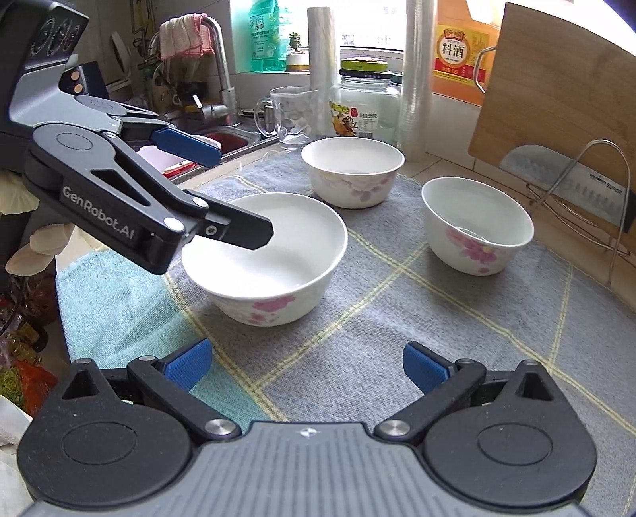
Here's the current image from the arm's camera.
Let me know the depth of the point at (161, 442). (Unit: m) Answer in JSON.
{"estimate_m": 0.047}
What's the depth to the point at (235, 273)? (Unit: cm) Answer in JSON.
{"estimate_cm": 22.6}
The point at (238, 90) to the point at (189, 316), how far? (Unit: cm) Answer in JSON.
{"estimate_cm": 74.7}
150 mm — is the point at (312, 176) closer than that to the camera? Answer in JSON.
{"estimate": false}
